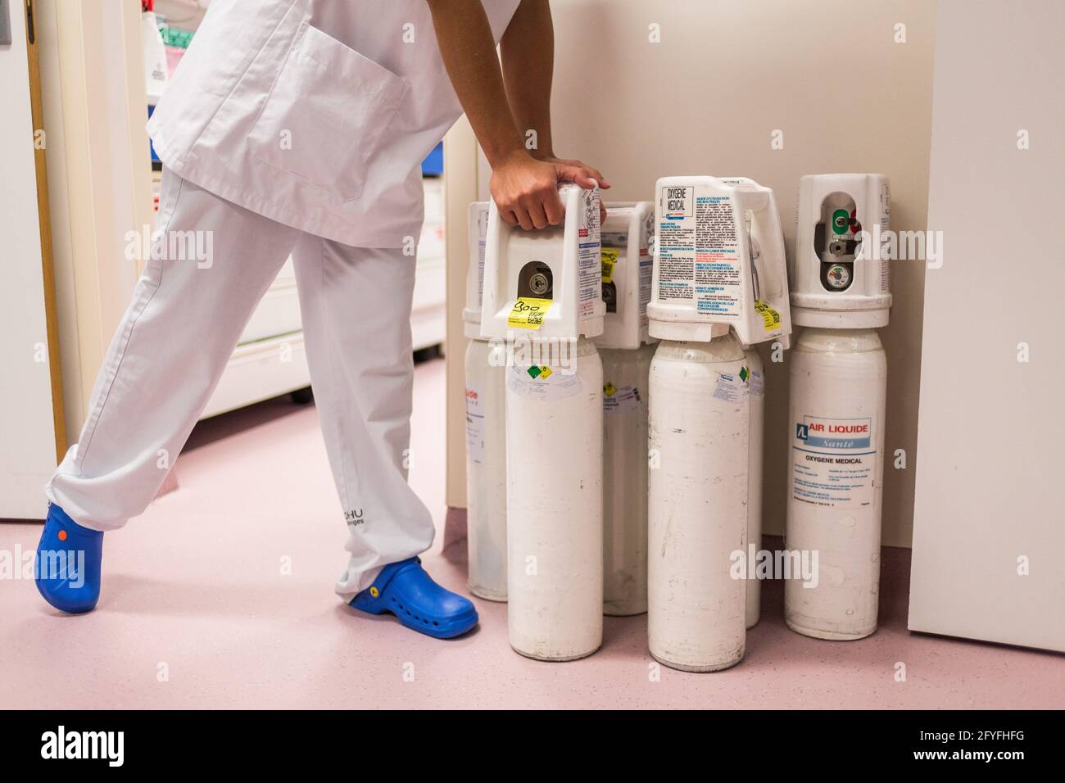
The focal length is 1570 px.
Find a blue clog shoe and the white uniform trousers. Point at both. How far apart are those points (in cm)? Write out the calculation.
Blue clog shoe: at (416, 601), depth ≈ 245.0 cm
White uniform trousers: at (205, 343), depth ≈ 238.2 cm
Offset in the image plane ≈ 51.0 cm
Depth offset = 245.0 − 238.2 = 6.8 cm
Straight-line distance = √(offset in the image plane² + depth offset²) = √(51.0² + 6.8²) = 51.5 cm
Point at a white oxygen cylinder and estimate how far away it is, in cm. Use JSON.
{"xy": [485, 428], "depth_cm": 255.0}
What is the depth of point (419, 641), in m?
2.421
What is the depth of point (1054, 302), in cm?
226.0
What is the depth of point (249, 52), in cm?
224.6
